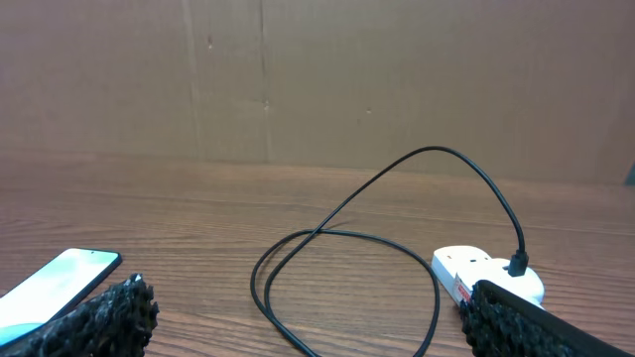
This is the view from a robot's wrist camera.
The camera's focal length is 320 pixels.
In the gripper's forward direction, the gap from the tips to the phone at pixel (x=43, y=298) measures 17 centimeters.
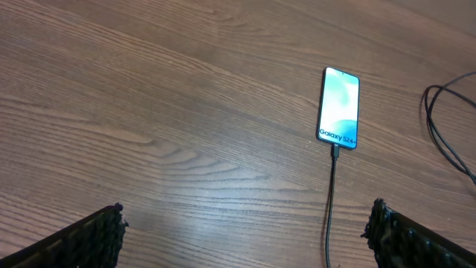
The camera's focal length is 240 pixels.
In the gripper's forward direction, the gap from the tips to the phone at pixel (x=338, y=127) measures 32 centimeters.
